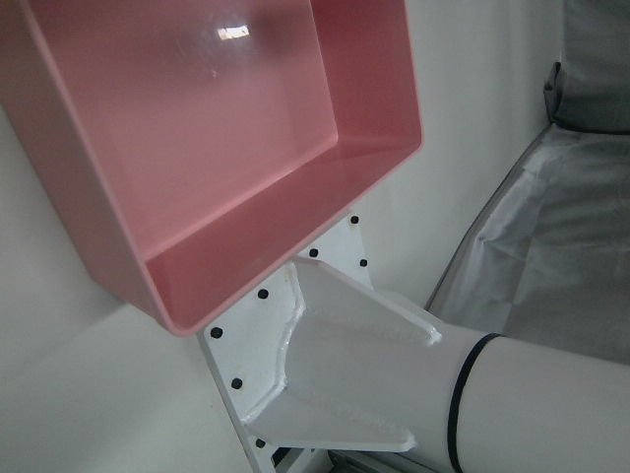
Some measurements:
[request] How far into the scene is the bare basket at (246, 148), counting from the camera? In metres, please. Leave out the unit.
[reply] 0.419
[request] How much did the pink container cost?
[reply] Can't tell from the photo.
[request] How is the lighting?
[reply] The lighting is fairly dim, with a small bright reflection near the top.
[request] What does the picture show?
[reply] An empty pink container is beside a white bracket and tube, with grey fabric-like material at the right.
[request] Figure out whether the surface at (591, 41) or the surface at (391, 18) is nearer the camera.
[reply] surface at (391, 18)
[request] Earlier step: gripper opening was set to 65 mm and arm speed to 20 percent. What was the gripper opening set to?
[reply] The gripper opening was set to 65 mm.
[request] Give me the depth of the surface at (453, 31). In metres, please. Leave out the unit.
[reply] 0.732
